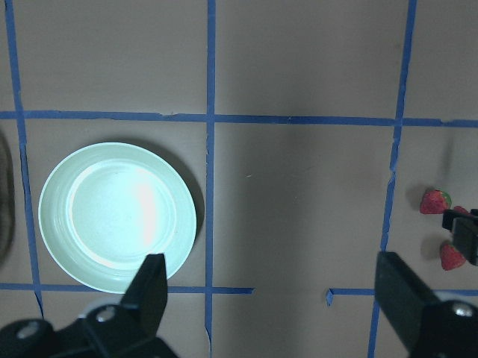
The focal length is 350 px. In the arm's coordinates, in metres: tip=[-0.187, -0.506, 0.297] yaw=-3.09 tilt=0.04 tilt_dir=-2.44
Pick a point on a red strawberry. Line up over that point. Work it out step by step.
Red strawberry: pixel (435, 201)
Where the gripper would land: (251, 166)
Error right in the image: about 0.230 m
Error up in the image: about -0.045 m
Image right, in the arm's axes = (cos(yaw), sin(yaw)) = (cos(-3.09), sin(-3.09)) = (-0.999, -0.052)
Image up, in the arm's axes = (-sin(yaw), cos(yaw)) = (0.052, -0.999)
Move = error right * image right + error up * image up = 0.230 * (-0.999, -0.052) + (-0.045) * (0.052, -0.999) = (-0.232, 0.033) m
New position = tip + move = (-0.187, -0.506) + (-0.232, 0.033) = (-0.419, -0.473) m
Length of the move = sqrt((-0.232)^2 + 0.033^2) = 0.234 m
Already lined up (within 0.02 m)? 0.234 >= 0.02, so no
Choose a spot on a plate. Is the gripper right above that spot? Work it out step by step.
Plate: pixel (116, 205)
Where the gripper would land: (251, 166)
Error right in the image: about -0.175 m
Error up in the image: about -0.047 m
Image right, in the arm's axes = (cos(yaw), sin(yaw)) = (cos(-3.09), sin(-3.09)) = (-0.999, -0.052)
Image up, in the arm's axes = (-sin(yaw), cos(yaw)) = (0.052, -0.999)
Move = error right * image right + error up * image up = -0.175 * (-0.999, -0.052) + (-0.047) * (0.052, -0.999) = (0.172, 0.056) m
New position = tip + move = (-0.187, -0.506) + (0.172, 0.056) = (-0.015, -0.450) m
Length of the move = sqrt(0.172^2 + 0.056^2) = 0.181 m
Lined up (within 0.02 m)? 0.181 >= 0.02, so no
